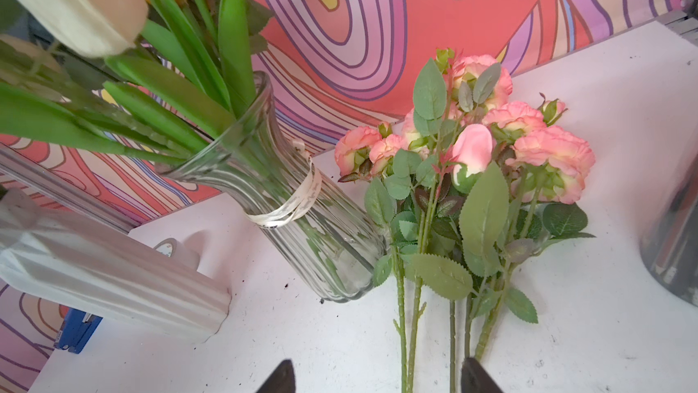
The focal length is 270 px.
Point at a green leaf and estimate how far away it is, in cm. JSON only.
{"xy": [446, 277], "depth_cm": 24.1}
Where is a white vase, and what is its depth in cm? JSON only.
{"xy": [72, 261], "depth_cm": 26.3}
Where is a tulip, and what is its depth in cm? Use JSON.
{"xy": [88, 7], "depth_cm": 10.7}
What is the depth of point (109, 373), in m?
0.437
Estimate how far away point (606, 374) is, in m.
0.199
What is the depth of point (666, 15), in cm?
37.6
